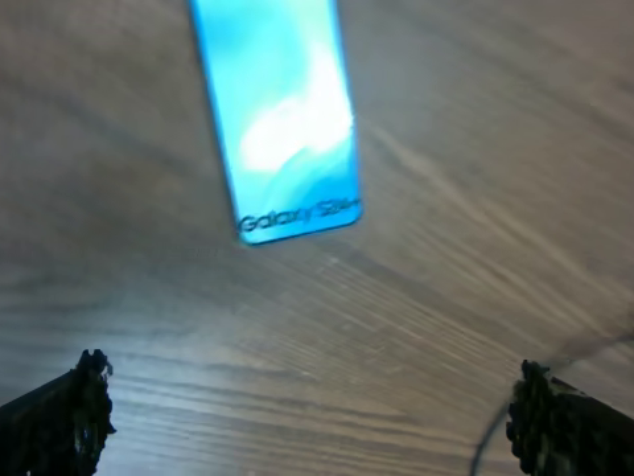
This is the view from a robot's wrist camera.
**Question:** Move the end effector until it points at the slim blue-screened phone at x=270, y=44 — how far in each direction, sideways and vertical? Reply in plain English.
**Answer:** Approximately 24 mm to the left and 65 mm up.

**Question:** Report the distance the slim blue-screened phone at x=270, y=44 lies ahead of the fingertips along the gripper's heading. Reply in plain English.
**Answer:** That'd be 178 mm.

